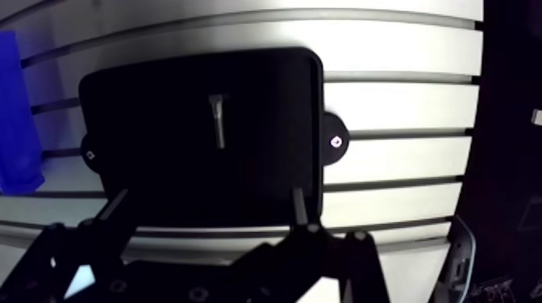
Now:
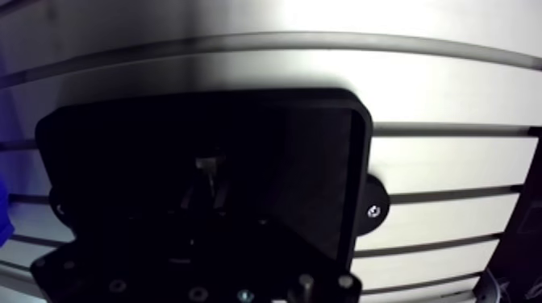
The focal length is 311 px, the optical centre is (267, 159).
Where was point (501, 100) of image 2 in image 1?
[436, 53]
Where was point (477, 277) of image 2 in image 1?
[449, 223]
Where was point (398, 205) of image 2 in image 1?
[357, 140]
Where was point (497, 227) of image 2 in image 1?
[456, 169]
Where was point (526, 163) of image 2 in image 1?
[472, 108]
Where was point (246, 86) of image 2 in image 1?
[235, 49]
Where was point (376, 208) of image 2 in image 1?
[338, 139]
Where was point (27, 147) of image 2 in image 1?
[66, 106]
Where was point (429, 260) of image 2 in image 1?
[396, 198]
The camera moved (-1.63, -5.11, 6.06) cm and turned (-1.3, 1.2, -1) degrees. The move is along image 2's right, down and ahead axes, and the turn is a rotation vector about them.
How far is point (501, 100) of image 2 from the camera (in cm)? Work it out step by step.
Match in image 1: (436, 53)
Lens distortion: too large to triangulate
Estimated depth: about 15.5 cm
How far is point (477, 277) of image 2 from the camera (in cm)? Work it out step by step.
Match in image 1: (449, 223)
Lens distortion: too large to triangulate
Estimated depth: about 23.7 cm
